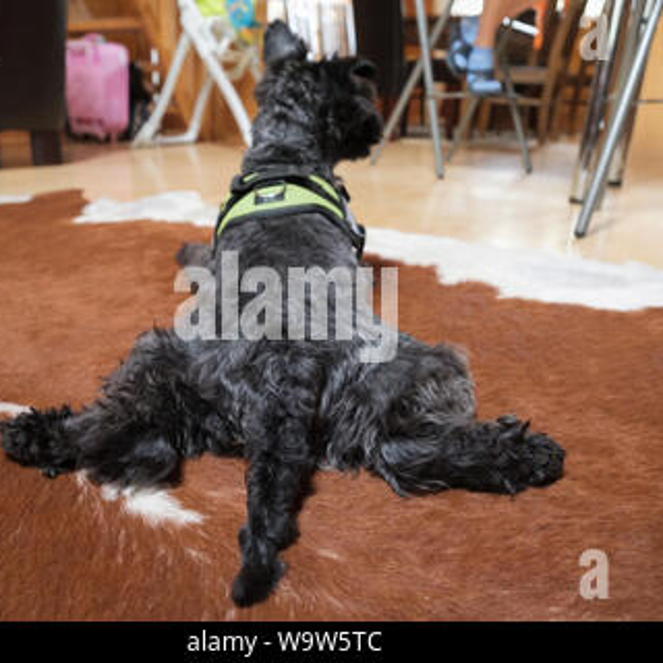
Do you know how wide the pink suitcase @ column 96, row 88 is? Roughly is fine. 251 mm
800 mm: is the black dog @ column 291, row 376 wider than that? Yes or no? no
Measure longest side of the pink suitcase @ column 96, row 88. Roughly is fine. 409 mm
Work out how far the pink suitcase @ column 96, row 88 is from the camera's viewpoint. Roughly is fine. 2976 mm
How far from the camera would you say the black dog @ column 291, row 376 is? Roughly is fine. 654 mm
